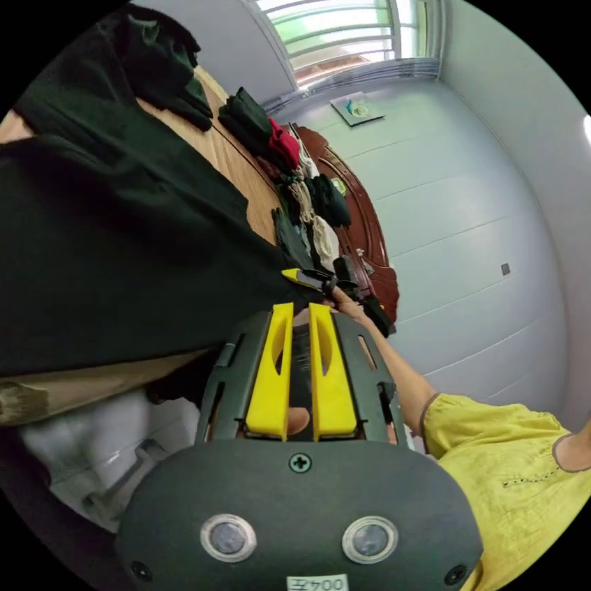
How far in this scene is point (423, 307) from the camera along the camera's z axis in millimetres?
1847

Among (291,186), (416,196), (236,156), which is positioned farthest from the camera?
(416,196)

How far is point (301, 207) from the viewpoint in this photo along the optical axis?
51.05 inches

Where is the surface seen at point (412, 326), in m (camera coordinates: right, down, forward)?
(1.278, 0.318, 1.889)

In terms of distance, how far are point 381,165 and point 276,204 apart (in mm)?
1662

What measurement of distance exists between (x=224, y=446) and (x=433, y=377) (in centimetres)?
247.1

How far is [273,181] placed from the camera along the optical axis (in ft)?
4.39

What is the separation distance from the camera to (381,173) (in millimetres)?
1915

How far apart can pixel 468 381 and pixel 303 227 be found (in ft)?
8.10

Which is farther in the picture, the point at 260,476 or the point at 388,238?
the point at 388,238

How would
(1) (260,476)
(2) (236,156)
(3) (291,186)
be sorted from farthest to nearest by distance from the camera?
(3) (291,186) > (2) (236,156) > (1) (260,476)

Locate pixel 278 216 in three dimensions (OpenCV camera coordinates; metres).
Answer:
(-0.081, -0.381, 0.906)

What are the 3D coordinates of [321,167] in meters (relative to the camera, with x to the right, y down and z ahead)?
(0.289, -1.481, 1.999)

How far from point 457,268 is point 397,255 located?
0.72 metres

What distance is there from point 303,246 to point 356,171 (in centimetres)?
162.4

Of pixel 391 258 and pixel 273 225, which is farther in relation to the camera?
pixel 391 258

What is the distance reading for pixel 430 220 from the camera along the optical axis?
1779 millimetres

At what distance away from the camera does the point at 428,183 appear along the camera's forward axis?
5.740 ft

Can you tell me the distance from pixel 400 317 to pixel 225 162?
6.746ft

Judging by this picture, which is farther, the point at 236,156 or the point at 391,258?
the point at 391,258

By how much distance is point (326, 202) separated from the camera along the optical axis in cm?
126.4

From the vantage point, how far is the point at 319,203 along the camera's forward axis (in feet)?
4.23

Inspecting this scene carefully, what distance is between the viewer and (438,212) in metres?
1.74
